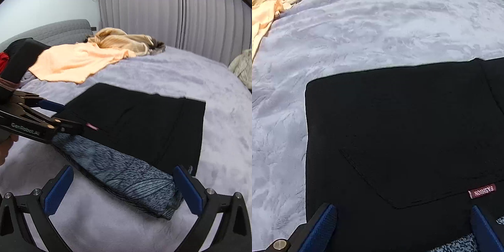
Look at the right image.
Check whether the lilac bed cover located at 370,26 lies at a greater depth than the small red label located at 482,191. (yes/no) Yes
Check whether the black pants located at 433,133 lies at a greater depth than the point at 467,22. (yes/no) No
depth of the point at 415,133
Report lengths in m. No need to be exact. 0.14 m
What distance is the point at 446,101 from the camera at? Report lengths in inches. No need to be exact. 6 in
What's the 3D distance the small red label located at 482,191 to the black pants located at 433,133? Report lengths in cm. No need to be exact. 6 cm
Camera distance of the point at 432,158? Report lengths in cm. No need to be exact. 13 cm
